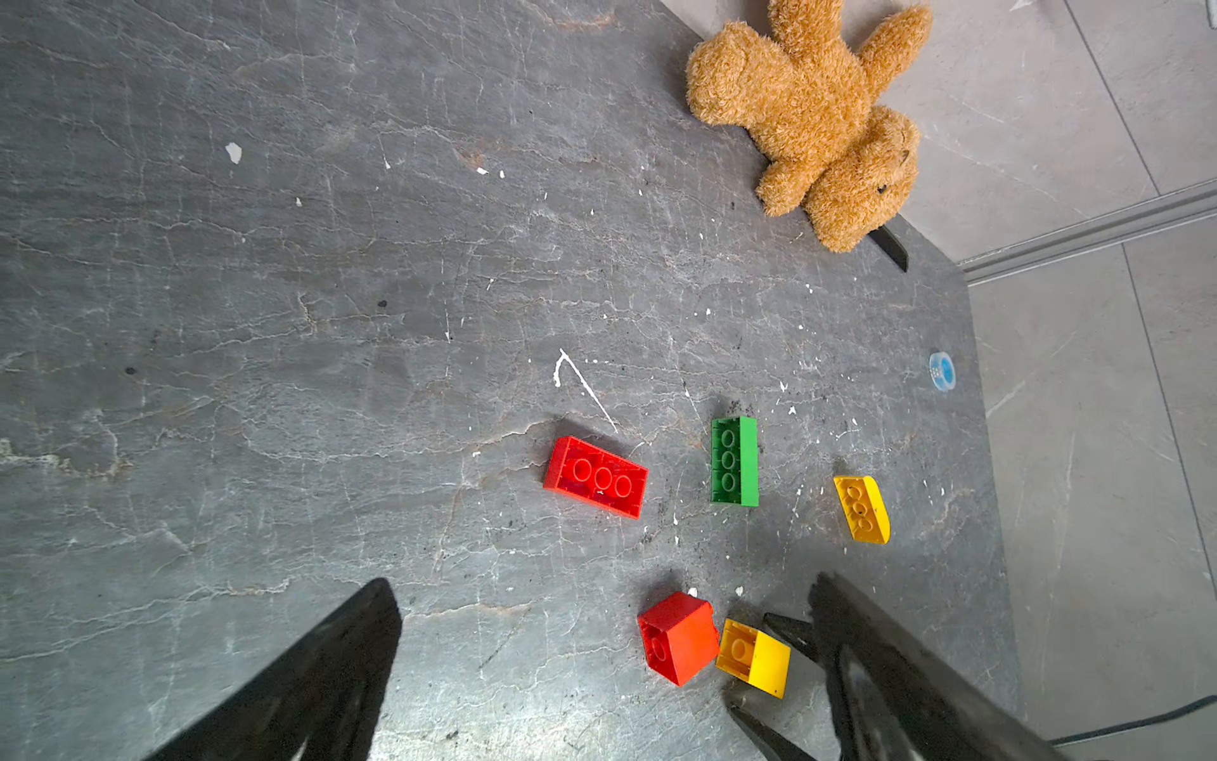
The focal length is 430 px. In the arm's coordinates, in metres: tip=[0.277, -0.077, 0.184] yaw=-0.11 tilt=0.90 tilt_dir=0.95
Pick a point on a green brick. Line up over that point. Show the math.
Green brick: pixel (733, 455)
Spot straight below the gripper: (443, 540)
Error right in the image ≈ 0.210 m
Error up in the image ≈ 0.050 m
Image right, in the arm's axes = (cos(yaw), sin(yaw)) = (cos(-0.11), sin(-0.11)) = (0.994, -0.110)
Image up, in the arm's axes = (-sin(yaw), cos(yaw)) = (0.110, 0.994)
Move = error right × image right + error up × image up = 0.210 × (0.994, -0.110) + 0.050 × (0.110, 0.994) = (0.214, 0.027) m
Goal = tip + move = (0.277, -0.077) + (0.214, 0.027) = (0.491, -0.050) m
Distance to move = √(0.214² + 0.027²) = 0.216 m
Lined up already (within 0.02 m)? 0.216 ≥ 0.02, so no
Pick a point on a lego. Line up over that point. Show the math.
Lego: pixel (602, 479)
Spot straight below the gripper: (443, 540)
Error right in the image ≈ 0.091 m
Error up in the image ≈ 0.031 m
Image right, in the arm's axes = (cos(yaw), sin(yaw)) = (cos(-0.11), sin(-0.11)) = (0.994, -0.110)
Image up, in the arm's axes = (-sin(yaw), cos(yaw)) = (0.110, 0.994)
Move = error right × image right + error up × image up = 0.091 × (0.994, -0.110) + 0.031 × (0.110, 0.994) = (0.094, 0.021) m
Goal = tip + move = (0.277, -0.077) + (0.094, 0.021) = (0.371, -0.056) m
Distance to move = √(0.094² + 0.021²) = 0.096 m
Lined up already (within 0.02 m)? 0.096 ≥ 0.02, so no
